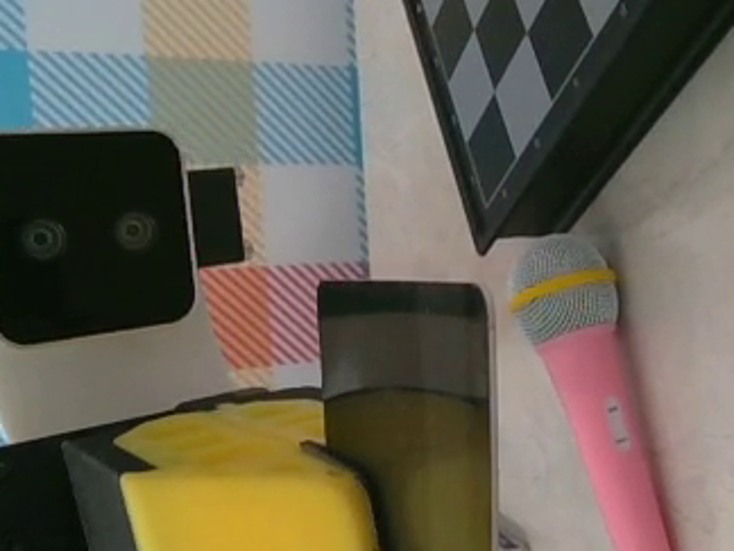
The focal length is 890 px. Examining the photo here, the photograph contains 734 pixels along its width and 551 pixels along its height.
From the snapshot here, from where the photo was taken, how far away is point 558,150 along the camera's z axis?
1.292ft

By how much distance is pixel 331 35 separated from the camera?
820 mm

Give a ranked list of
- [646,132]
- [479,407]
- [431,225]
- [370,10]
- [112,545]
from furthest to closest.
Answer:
1. [370,10]
2. [431,225]
3. [646,132]
4. [112,545]
5. [479,407]

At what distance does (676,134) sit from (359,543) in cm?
30.2

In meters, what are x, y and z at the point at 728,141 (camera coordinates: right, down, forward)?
(0.142, -0.053, 0.342)

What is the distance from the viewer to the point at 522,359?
51.2cm

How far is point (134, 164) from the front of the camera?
193 millimetres

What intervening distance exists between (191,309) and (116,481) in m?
0.072

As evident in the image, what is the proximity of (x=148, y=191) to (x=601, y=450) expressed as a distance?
0.852ft

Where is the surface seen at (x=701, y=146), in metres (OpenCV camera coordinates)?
(0.137, -0.053, 0.357)

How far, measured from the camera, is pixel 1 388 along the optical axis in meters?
0.186

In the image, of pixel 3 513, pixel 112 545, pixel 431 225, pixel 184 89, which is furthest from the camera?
pixel 184 89

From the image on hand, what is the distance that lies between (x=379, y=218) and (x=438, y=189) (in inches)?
4.86

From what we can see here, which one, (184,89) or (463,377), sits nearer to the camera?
(463,377)

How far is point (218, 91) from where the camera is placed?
0.788m

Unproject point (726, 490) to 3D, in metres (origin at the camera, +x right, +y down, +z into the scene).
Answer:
(0.148, 0.089, 0.348)

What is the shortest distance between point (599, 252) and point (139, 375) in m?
0.264

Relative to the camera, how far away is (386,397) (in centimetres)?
11.3

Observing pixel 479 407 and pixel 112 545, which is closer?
pixel 479 407

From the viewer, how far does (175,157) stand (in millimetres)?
198

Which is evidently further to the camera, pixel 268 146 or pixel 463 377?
pixel 268 146

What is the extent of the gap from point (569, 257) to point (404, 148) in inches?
11.57

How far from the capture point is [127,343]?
0.194 m
